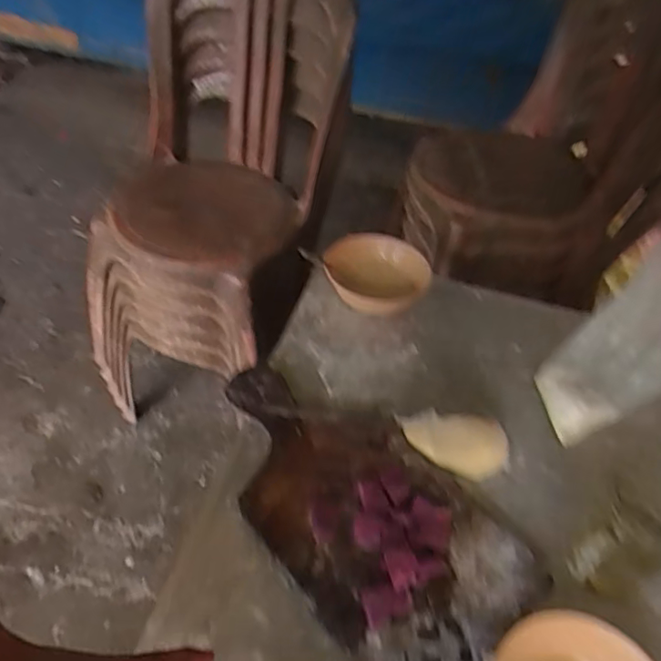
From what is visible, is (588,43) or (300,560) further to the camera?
(588,43)

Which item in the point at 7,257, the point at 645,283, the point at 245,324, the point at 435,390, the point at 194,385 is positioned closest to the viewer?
the point at 645,283

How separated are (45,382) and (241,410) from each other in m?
1.15

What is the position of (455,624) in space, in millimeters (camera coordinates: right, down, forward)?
(108, 254, 488)

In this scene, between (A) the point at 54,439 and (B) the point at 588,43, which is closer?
(B) the point at 588,43

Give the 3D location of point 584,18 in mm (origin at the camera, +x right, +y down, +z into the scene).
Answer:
(525, -643, 1161)

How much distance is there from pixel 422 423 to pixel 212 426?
104.9 cm

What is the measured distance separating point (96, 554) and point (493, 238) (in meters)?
1.09

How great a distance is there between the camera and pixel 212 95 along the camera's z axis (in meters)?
1.28

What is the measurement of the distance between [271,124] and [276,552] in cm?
107.1

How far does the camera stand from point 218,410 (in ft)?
5.15

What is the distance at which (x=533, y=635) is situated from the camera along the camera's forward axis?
1.527ft

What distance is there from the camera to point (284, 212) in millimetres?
1172

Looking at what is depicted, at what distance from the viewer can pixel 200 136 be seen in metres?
1.37

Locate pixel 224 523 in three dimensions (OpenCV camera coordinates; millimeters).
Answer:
(-105, 190, 555)

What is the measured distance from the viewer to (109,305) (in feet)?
4.05

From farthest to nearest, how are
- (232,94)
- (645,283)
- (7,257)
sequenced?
(7,257) → (232,94) → (645,283)

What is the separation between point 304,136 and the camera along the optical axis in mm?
1218

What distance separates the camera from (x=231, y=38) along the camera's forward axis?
1.17 m

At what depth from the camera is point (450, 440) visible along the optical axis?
0.58 metres

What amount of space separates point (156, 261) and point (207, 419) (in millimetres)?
640

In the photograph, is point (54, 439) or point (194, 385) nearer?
point (54, 439)

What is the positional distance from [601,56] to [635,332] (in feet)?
2.61
